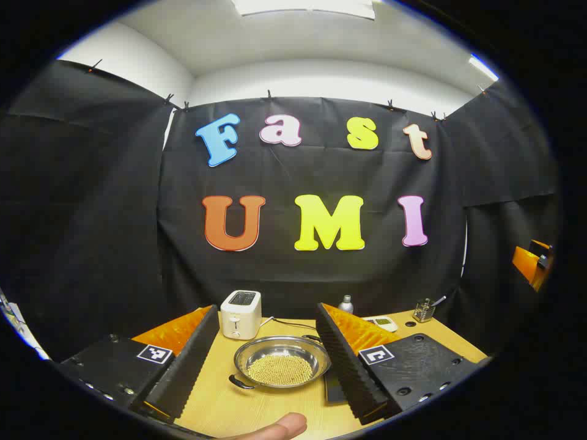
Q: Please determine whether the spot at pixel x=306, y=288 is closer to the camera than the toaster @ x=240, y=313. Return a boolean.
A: false
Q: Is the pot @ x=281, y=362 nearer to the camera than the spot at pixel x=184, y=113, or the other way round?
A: the pot @ x=281, y=362
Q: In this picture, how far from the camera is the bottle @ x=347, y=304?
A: about 62.3 centimetres
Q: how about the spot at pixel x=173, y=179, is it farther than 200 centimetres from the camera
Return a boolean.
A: false
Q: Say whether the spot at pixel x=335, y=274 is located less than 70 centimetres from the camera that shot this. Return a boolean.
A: false
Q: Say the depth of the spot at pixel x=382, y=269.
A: about 88.5 centimetres
